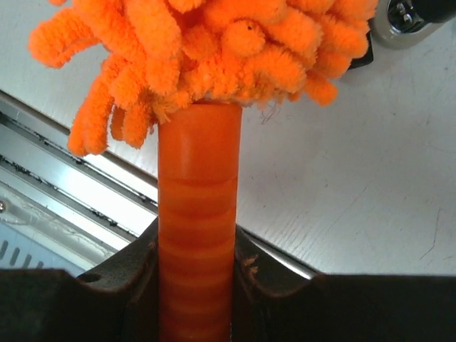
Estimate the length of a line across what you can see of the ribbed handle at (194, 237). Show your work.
Actual size ≈ 2.2 cm
Endpoints: (159, 236), (234, 240)
Apparent size = √((234 - 159)² + (240 - 236)²) = 75 px
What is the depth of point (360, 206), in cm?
21.3
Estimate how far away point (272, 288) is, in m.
0.072
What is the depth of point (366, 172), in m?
0.208
